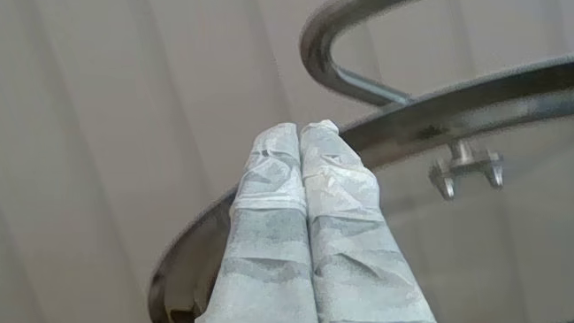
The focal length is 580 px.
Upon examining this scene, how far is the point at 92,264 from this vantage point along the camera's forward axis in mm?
419

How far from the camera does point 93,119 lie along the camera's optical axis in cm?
40.2

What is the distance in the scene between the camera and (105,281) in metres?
0.42

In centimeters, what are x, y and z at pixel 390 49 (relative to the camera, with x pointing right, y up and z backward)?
(7.5, 8.2, -43.2)

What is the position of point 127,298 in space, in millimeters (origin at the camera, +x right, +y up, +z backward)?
(-122, -105, -429)

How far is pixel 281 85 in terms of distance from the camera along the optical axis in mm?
423

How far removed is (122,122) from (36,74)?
0.07 meters

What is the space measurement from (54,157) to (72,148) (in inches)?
0.57

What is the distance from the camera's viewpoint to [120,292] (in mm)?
427

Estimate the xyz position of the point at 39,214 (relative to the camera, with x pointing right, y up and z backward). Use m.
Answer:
(-0.180, -0.038, -0.405)

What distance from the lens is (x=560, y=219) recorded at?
498 mm

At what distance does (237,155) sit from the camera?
0.42 meters

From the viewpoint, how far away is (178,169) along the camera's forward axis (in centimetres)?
41.9

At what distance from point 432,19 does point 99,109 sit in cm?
25.1

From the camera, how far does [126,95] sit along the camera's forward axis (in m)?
0.40

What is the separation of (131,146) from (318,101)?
0.14 meters

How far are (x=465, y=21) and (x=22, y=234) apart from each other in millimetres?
362

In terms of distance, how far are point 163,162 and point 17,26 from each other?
0.444ft
